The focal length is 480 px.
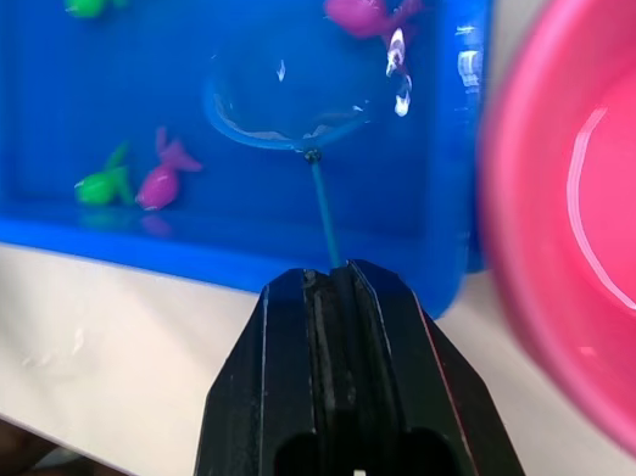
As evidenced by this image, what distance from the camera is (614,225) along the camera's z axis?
0.474ft

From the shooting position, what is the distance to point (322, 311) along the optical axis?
7.4 cm

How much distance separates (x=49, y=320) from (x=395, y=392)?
30.1 cm

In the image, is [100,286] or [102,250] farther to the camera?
[100,286]

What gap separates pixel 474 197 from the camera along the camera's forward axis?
0.097 meters

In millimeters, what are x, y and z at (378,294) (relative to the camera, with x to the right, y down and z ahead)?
(9, 9, 74)

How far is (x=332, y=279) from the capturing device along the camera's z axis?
0.085m

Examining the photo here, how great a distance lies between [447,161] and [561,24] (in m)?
0.033

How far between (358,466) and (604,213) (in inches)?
4.78

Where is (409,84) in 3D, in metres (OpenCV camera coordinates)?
(0.031, -0.051, 0.160)

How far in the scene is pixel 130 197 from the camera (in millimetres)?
220

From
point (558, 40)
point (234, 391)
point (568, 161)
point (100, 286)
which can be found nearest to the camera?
point (234, 391)

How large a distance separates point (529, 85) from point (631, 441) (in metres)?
0.072

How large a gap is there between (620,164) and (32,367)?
1.147 ft

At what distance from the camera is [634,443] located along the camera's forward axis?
90 mm

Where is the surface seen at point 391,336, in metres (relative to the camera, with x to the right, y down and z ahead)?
(0.010, 0.014, 0.066)

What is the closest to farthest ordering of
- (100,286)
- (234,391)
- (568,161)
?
(234,391) → (568,161) → (100,286)

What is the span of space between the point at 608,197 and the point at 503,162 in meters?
0.076

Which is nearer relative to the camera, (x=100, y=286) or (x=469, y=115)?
(x=469, y=115)

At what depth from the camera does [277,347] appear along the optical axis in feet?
0.214

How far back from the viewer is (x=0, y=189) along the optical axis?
23.2cm

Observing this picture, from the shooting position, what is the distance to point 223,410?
61mm

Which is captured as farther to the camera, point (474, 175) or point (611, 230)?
point (611, 230)
